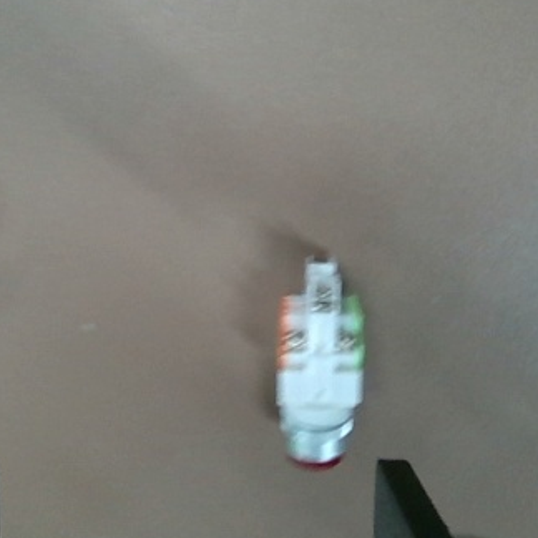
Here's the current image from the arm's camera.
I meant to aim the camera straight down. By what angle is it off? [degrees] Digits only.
19
